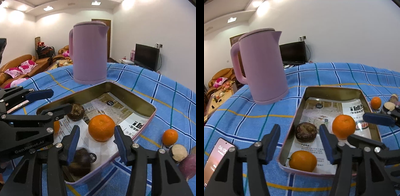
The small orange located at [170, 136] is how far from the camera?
0.125 m
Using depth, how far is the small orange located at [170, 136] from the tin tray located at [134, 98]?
0.119 m
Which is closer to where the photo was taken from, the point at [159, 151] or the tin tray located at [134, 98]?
The point at [159, 151]
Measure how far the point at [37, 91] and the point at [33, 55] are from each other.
4.488 m
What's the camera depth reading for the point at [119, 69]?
0.381 m
